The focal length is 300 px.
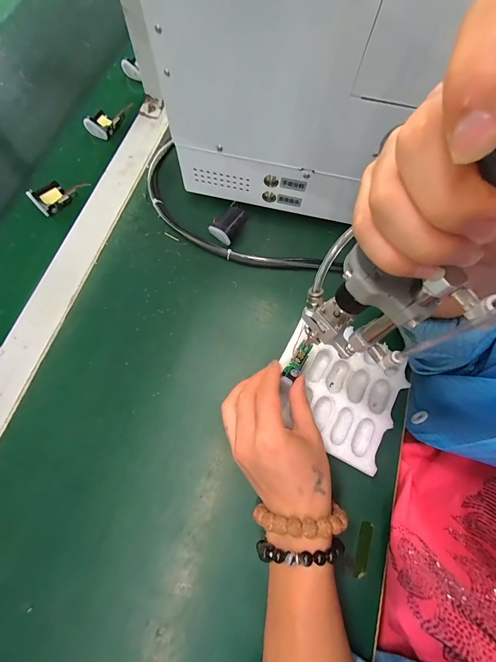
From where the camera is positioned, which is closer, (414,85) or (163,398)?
(414,85)

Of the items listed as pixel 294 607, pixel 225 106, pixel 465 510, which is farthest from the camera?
pixel 225 106

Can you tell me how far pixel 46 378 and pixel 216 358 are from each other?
0.601 ft

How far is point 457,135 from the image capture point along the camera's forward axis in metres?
0.088

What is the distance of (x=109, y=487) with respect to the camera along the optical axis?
0.300 meters

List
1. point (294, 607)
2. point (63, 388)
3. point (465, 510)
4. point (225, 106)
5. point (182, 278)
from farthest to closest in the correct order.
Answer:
point (182, 278)
point (63, 388)
point (225, 106)
point (465, 510)
point (294, 607)

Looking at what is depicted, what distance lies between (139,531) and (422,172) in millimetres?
350

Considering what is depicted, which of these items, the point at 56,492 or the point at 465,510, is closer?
the point at 465,510

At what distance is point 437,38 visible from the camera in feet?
0.668

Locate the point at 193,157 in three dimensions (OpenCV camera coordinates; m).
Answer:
(-0.063, -0.198, 0.344)

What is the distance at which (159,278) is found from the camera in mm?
371

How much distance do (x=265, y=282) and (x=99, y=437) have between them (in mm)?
253

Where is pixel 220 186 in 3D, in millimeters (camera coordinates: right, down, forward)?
(-35, -180, 376)

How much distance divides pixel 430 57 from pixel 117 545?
0.477 meters

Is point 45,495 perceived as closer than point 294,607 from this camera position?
No

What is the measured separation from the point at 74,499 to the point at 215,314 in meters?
0.235

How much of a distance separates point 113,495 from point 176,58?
40.0 cm

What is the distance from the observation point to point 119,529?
290 millimetres

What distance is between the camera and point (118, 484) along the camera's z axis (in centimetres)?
30.2

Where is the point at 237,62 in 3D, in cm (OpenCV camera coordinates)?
(-0.8, -21.7, 24.5)

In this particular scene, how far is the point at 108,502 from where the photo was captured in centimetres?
29.7

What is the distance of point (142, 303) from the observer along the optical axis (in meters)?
0.360

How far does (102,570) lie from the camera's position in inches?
10.89
